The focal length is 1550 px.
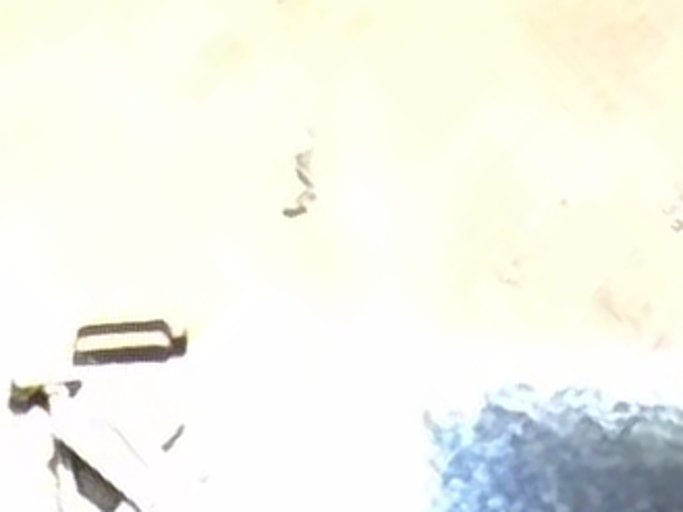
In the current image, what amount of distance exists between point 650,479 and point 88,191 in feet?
2.218

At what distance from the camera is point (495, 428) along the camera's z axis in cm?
126.9

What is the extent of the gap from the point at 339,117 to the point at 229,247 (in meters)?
0.190

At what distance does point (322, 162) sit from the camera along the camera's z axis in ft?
5.400

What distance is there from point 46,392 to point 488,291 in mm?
452

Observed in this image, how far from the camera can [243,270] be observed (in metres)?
1.599

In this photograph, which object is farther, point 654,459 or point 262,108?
point 262,108

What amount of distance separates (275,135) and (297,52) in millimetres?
103

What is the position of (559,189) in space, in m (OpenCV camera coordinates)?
(0.231, -0.070, 1.640)

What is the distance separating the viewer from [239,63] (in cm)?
168.1

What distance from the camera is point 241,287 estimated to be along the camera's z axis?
158.6cm

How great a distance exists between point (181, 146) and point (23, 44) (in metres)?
0.217

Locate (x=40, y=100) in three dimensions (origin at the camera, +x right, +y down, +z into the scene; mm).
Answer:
(-323, -167, 1664)

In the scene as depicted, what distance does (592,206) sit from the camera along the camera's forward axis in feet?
5.361

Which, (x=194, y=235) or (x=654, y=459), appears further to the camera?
(x=194, y=235)

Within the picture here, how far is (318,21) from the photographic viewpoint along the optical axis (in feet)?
5.615

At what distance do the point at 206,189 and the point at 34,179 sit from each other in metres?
0.179

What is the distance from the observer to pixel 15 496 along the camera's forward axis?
4.828ft

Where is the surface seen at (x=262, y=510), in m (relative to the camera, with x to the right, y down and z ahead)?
(-0.074, 0.240, 1.480)

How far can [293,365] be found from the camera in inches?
61.43
